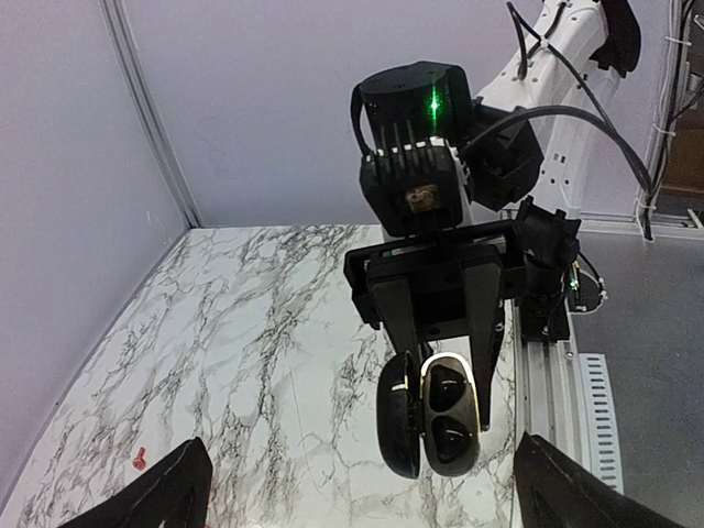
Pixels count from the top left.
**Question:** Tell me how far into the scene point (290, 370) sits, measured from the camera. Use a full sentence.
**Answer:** The distance from the camera to point (290, 370) is 484 mm.

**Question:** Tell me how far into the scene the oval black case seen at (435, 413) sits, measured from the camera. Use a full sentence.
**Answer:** The distance from the camera to the oval black case seen at (435, 413) is 142 mm.

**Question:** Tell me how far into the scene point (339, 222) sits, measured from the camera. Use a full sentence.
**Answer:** The distance from the camera to point (339, 222) is 792 mm.

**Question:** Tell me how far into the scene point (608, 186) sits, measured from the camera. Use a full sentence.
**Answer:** The distance from the camera to point (608, 186) is 581 mm.

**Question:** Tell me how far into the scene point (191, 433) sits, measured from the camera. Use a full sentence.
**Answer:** The distance from the camera to point (191, 433) is 424 mm.

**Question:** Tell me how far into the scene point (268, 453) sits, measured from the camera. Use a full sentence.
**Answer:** The distance from the camera to point (268, 453) is 395 mm.

